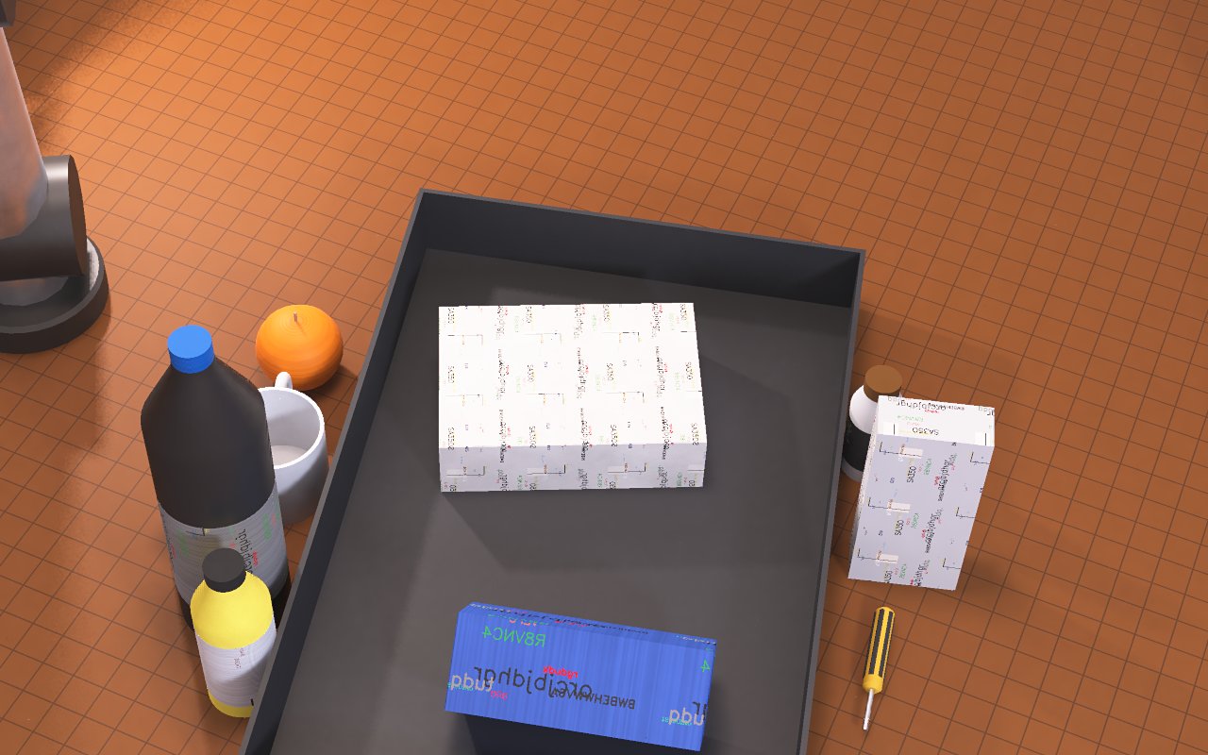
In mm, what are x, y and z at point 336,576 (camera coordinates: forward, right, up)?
(1685, -215, -160)

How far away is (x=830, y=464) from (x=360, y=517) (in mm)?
396

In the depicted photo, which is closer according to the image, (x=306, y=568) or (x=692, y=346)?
(x=306, y=568)

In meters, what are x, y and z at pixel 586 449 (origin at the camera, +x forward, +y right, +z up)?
(1.708, -0.014, -0.059)

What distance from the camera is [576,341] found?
177.5 cm

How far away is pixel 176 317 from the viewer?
1.864m

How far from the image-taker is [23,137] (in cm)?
167.1

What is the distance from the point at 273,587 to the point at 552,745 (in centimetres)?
24.7

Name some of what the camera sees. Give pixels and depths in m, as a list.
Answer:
- screwdriver [877, 657]: 1.635 m

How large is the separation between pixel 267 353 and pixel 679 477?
36.3 centimetres

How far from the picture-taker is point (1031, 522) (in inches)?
68.65

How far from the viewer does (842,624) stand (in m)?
1.673

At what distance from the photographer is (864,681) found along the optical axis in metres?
1.625

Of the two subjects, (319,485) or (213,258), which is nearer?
(319,485)

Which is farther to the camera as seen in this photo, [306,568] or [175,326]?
[175,326]

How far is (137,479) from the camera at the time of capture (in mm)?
1746

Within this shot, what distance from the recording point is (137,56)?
2088 millimetres

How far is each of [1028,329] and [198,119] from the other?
32.06 inches
